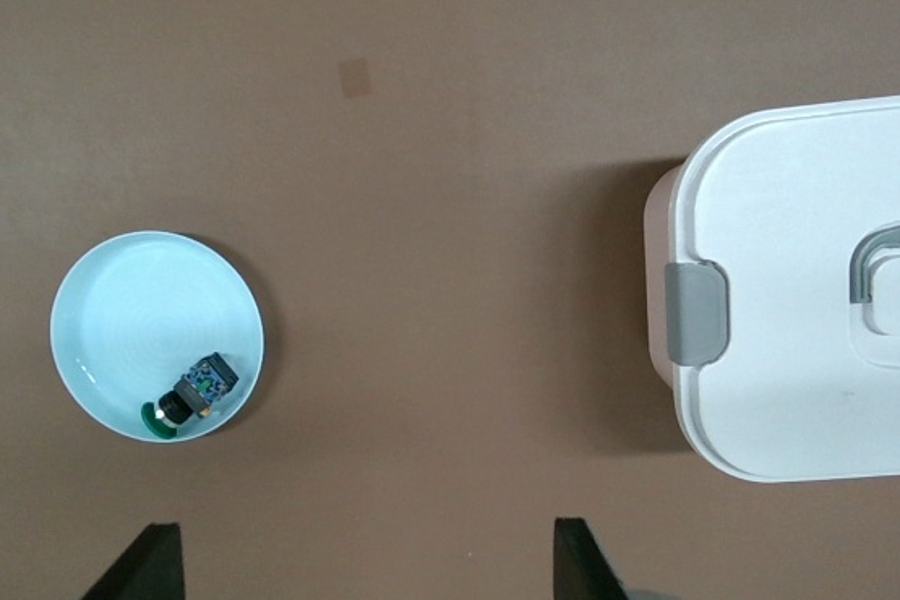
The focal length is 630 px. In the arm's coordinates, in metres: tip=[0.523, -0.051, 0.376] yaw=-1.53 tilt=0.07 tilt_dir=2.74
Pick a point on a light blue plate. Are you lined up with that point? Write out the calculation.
Light blue plate: pixel (150, 302)
Going straight down, the gripper lands at: (413, 298)
Gap right in the picture ≈ -0.232 m
Gap up in the picture ≈ 0.001 m
Picture right, in the arm's axes = (cos(yaw), sin(yaw)) = (cos(-1.53), sin(-1.53)) = (0.041, -0.999)
Picture up, in the arm's axes = (-sin(yaw), cos(yaw)) = (0.999, 0.041)
Move = gap right × picture right + gap up × picture up = -0.232 × (0.041, -0.999) + 0.001 × (0.999, 0.041) = (-0.009, 0.232) m
Goal = tip + move = (0.523, -0.051) + (-0.009, 0.232) = (0.514, 0.181) m
Distance to move = √((-0.009)² + 0.232²) = 0.232 m
Lined up (within 0.02 m)? 0.232 ≥ 0.02, so no
